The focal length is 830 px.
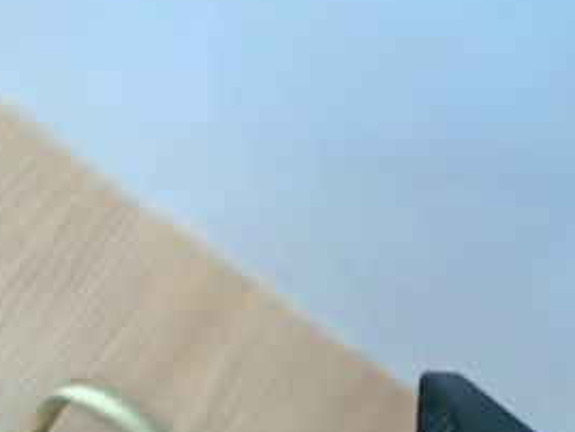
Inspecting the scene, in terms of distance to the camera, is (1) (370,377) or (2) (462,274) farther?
(1) (370,377)

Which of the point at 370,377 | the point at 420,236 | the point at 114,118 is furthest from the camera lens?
the point at 370,377

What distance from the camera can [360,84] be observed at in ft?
0.780

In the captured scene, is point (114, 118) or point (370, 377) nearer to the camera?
point (114, 118)

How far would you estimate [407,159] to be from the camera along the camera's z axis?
25.4 cm

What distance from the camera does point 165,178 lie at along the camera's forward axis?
377mm

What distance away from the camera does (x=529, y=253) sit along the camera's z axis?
0.253m

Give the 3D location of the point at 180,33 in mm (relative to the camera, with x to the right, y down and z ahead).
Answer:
(-36, -61, 274)

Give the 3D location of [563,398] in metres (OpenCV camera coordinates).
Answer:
(0.103, 0.068, 0.313)

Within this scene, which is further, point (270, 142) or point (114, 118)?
point (114, 118)

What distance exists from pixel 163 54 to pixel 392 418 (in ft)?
0.651

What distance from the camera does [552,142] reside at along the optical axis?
210 millimetres

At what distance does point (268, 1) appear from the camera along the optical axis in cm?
23.3

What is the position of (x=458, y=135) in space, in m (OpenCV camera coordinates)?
(0.047, -0.022, 0.230)

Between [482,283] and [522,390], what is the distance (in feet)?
0.224

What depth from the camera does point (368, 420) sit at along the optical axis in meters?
0.382

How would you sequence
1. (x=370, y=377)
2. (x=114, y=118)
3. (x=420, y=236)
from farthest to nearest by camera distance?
(x=370, y=377) > (x=114, y=118) > (x=420, y=236)

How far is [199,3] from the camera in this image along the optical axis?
25.4cm

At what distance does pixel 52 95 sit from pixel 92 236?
0.073 metres

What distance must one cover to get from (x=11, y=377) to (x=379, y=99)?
0.228 metres

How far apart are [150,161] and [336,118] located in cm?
13.7

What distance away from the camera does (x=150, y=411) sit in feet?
1.220

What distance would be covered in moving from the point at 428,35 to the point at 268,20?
55 mm
